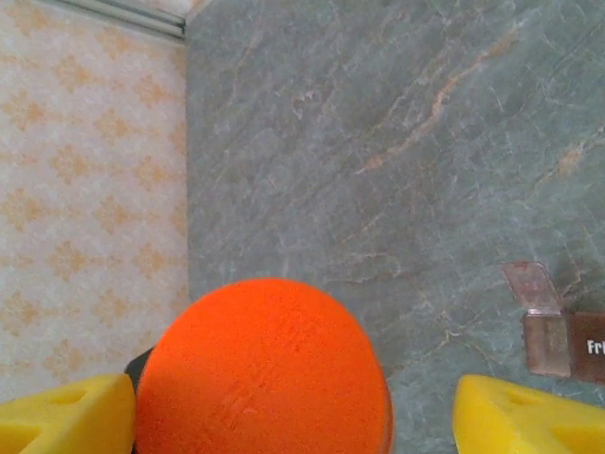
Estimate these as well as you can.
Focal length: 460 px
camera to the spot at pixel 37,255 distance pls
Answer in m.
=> 0.636
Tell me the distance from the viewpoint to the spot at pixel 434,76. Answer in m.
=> 0.376
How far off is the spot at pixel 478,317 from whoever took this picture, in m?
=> 0.340
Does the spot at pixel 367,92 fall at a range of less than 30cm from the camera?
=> No
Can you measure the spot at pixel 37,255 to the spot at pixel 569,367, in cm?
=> 64.4
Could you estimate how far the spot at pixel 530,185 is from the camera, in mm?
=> 315
